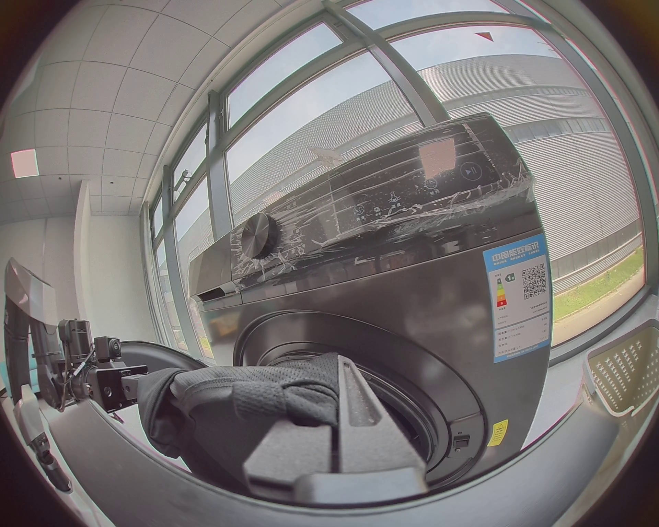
The surface at (258, 172) is farther from the camera than the surface at (440, 390) by 1009 millimetres.
A straight line from the surface at (258, 172) to the surface at (463, 245) would be 1370 millimetres long.
Of the surface at (225, 225) and the surface at (442, 334), the one in front from the camera's view is the surface at (442, 334).
The camera sees the surface at (264, 253) at a depth of 211 millimetres.
The range from the camera to the surface at (463, 245) is 128 millimetres.
The vector from the surface at (440, 390) to the surface at (369, 230) has a length of 190 millimetres.
The straight-line distance between the surface at (264, 253) and the surface at (225, 225) is 1317 millimetres.
The z-distance from the camera to the surface at (369, 230) is 156 millimetres.
